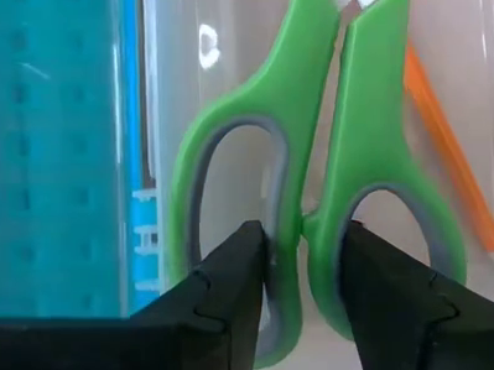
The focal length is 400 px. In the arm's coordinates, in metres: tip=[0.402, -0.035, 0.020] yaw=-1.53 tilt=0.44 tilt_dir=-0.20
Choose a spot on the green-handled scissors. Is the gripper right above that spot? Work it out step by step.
Green-handled scissors: at (305, 157)
Where the gripper would land: (308, 241)
Error right in the picture ≈ -0.004 m
Error up in the picture ≈ 0.021 m
Picture right, in the arm's axes = (cos(yaw), sin(yaw)) = (cos(-1.53), sin(-1.53)) = (0.041, -0.999)
Picture up, in the arm's axes = (-sin(yaw), cos(yaw)) = (0.999, 0.041)
Move = error right · picture right + error up · picture up = -0.004 · (0.041, -0.999) + 0.021 · (0.999, 0.041) = (0.021, 0.005) m
Goal = tip + move = (0.402, -0.035) + (0.021, 0.005) = (0.423, -0.030) m
Length of the move = √(0.021² + 0.005²) = 0.022 m
Lined up (within 0.02 m)? 0.022 ≥ 0.02, so no
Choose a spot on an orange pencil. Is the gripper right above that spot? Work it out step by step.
Orange pencil: at (455, 157)
Where the gripper would land: (308, 241)
Error right in the picture ≈ 0.056 m
Error up in the picture ≈ 0.026 m
Picture right, in the arm's axes = (cos(yaw), sin(yaw)) = (cos(-1.53), sin(-1.53)) = (0.041, -0.999)
Picture up, in the arm's axes = (-sin(yaw), cos(yaw)) = (0.999, 0.041)
Move = error right · picture right + error up · picture up = 0.056 · (0.041, -0.999) + 0.026 · (0.999, 0.041) = (0.028, -0.055) m
Goal = tip + move = (0.402, -0.035) + (0.028, -0.055) = (0.430, -0.090) m
Length of the move = √(0.028² + (-0.055)²) = 0.062 m
Lined up (within 0.02 m)? 0.062 ≥ 0.02, so no
